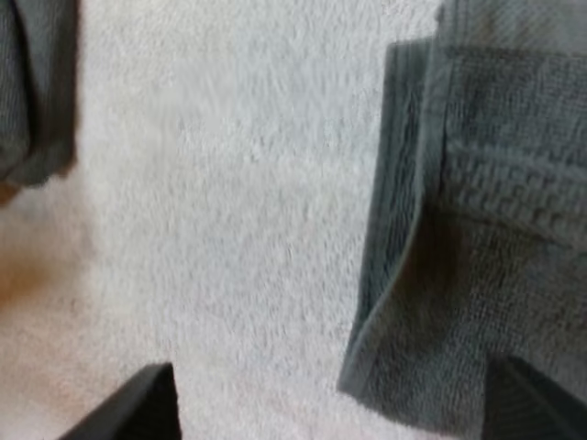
closest to lens, the point at 60,184 or the point at 249,280: the point at 249,280
the point at 361,291 depth value: 24 cm
measured depth of the point at 410,231: 22 cm
the point at 522,122 depth from viewpoint: 20 cm
